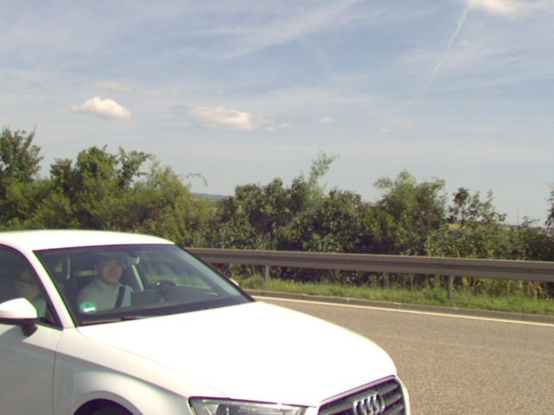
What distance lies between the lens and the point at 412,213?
1583cm

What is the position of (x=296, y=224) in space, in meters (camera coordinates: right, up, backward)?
(0.47, -0.43, -18.04)

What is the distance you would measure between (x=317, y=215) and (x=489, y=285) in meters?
4.42

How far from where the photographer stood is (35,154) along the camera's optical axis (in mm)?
26335

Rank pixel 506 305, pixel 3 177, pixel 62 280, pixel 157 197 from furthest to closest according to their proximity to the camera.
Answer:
pixel 3 177
pixel 157 197
pixel 506 305
pixel 62 280

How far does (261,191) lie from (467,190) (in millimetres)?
5545

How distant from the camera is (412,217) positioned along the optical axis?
1618 centimetres

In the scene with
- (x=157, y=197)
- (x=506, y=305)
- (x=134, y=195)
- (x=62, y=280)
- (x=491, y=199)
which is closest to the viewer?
(x=62, y=280)

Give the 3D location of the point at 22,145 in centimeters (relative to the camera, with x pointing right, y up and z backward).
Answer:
(-992, 234, -2610)

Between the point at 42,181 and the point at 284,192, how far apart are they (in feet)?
35.6

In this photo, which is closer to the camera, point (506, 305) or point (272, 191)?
point (506, 305)

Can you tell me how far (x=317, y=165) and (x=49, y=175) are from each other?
34.4 feet

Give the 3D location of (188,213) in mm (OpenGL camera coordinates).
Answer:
(-2477, -146, -19122)

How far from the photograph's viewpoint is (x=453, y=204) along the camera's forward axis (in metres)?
15.6

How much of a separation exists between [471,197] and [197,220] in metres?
7.31

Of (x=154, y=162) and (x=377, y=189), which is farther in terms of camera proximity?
(x=154, y=162)

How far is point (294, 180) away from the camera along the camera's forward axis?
18.4 meters

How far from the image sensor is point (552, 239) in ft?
48.9

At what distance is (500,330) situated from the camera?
9942mm

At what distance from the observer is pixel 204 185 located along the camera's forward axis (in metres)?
22.9

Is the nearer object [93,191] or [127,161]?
[93,191]

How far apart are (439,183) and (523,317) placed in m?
5.42

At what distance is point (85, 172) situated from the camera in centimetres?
2271
